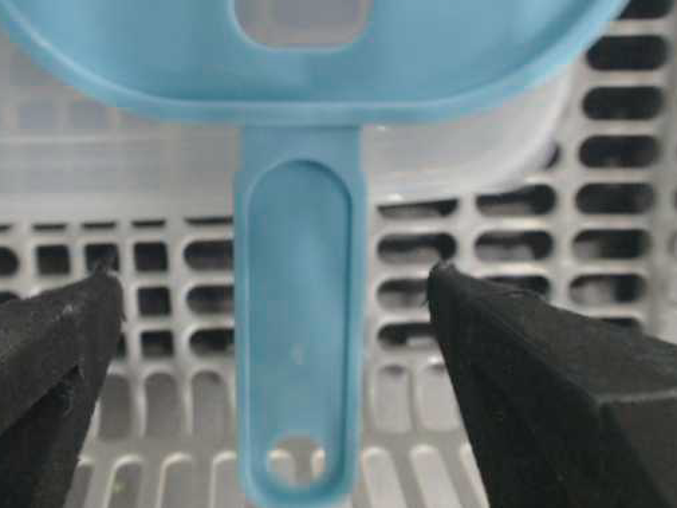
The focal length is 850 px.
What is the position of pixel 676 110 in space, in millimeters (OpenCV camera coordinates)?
(91, -39, 233)

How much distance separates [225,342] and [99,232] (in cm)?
4.9

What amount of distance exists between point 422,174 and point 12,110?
11.0 cm

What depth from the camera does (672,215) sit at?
24.4 centimetres

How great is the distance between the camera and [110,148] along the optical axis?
0.224 m

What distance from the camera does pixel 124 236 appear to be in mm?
233

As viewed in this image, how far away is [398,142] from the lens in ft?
0.750

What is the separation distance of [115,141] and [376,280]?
0.082 meters

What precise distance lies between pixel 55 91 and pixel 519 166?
126 mm

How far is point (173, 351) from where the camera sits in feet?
0.822

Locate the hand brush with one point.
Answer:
(298, 339)

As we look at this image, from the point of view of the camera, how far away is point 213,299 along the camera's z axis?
0.806 ft

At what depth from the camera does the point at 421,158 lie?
23.2 cm

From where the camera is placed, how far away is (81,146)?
0.224 metres

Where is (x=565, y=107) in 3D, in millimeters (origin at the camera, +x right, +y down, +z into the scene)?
(60, -39, 230)
